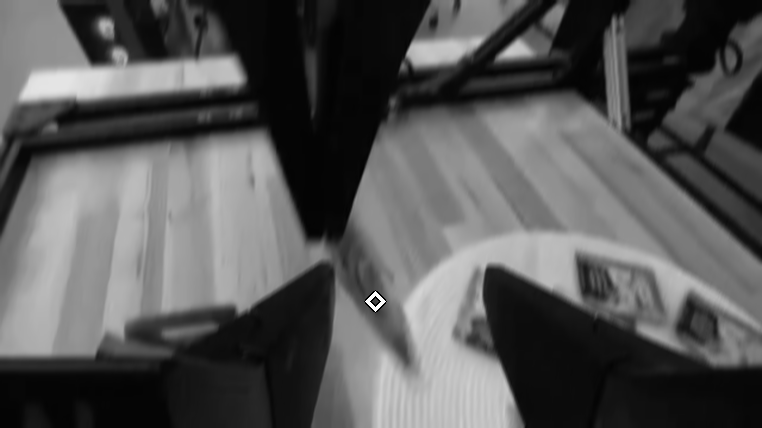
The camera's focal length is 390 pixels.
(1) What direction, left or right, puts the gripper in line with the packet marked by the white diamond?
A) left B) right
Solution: A) left
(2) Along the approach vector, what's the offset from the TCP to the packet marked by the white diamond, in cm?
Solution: 0.8 cm
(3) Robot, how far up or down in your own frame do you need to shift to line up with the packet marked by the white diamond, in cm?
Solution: Down by 1.1 cm
